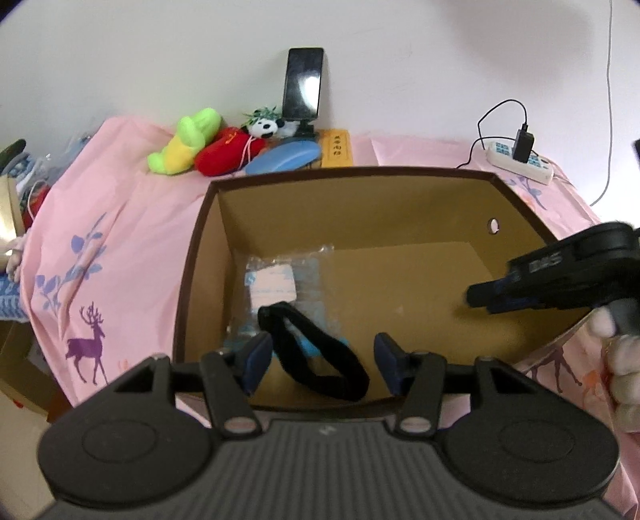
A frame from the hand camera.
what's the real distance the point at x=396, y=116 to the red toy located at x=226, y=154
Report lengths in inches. 15 inches.
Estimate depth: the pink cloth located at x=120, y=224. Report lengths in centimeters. 40 centimeters.
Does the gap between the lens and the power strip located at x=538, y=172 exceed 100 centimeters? No.
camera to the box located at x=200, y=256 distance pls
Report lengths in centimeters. 21 centimeters.
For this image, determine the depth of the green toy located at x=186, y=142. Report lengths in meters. 0.46 meters.
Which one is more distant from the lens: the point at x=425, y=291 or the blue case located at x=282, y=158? The blue case located at x=282, y=158.
